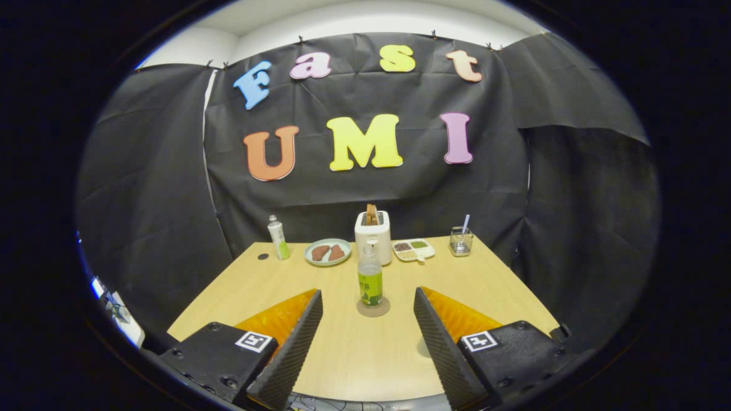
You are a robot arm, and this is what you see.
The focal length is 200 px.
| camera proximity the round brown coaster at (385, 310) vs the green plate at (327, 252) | round brown coaster |
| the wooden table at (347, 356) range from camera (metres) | 0.28 |
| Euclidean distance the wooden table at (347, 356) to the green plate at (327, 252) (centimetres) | 51 |
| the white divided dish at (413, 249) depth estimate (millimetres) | 728 |
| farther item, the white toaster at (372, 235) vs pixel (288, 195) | pixel (288, 195) |
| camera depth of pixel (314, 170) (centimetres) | 91 |
